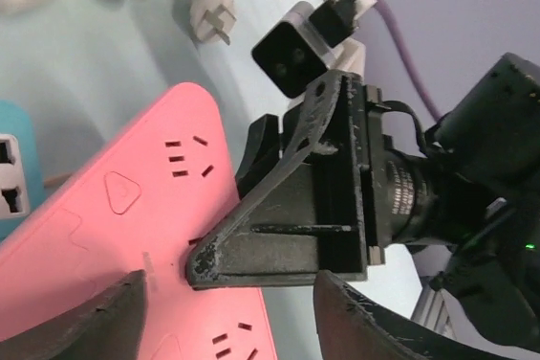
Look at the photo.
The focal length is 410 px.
The plug seen at (x=203, y=23) is on the left or the right of the end effector?
Answer:
Left
How far must I translate sideways so my jaws align with the pink power strip in m? No need to be exact.
Answer:
Left by 0.03 meters
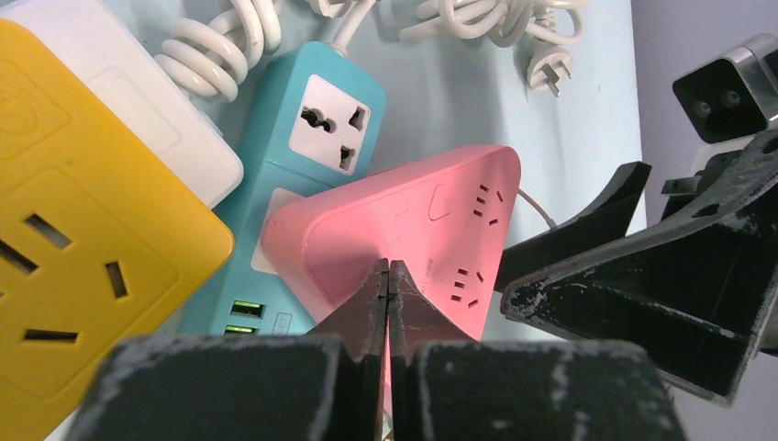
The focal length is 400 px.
The pink power strip seen at (x=422, y=215) is on the left or the right of the end effector?
Answer:
Right
How far must I translate sideways so my jaws align with the plug seen at (x=552, y=60) in m? No need to be exact.
Answer:
Right by 0.13 meters
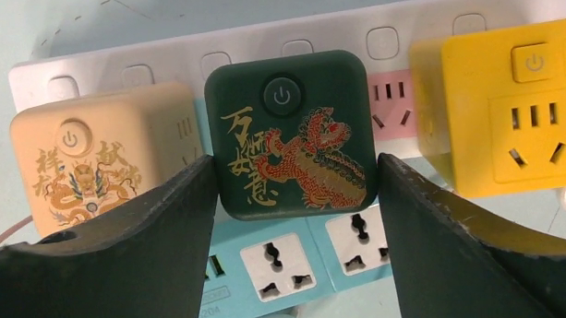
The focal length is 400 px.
The beige cube plug seen at (x=103, y=144) is on the left or the right of the end effector?
Answer:
Left
How far must I translate sideways so my jaws align with the white power strip seen at (x=375, y=32) in m? No need to be exact.
Answer:
Right by 0.04 meters
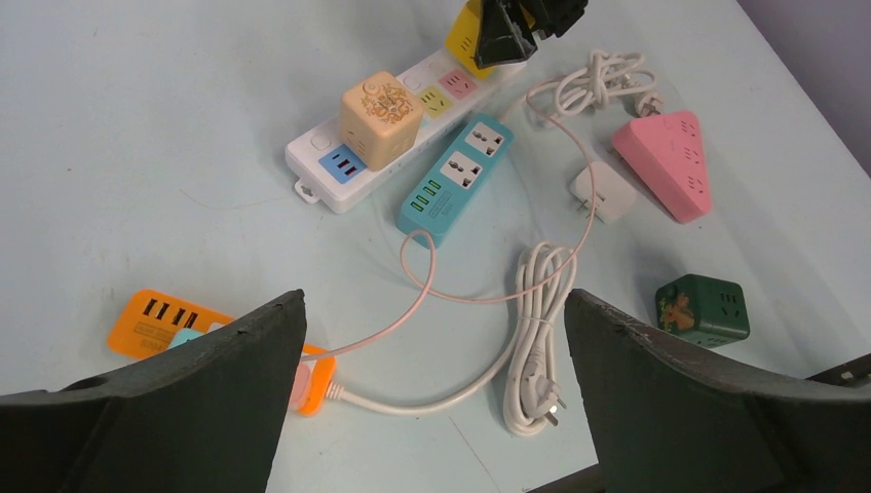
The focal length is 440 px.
The white power strip seen at (x=452, y=95) is on the left or the right of the end effector?
Answer:
Right
How far must I translate sideways so my jaws align with the cube seen at (x=699, y=302) in m? No need to be exact.
Answer:
Right by 0.24 meters
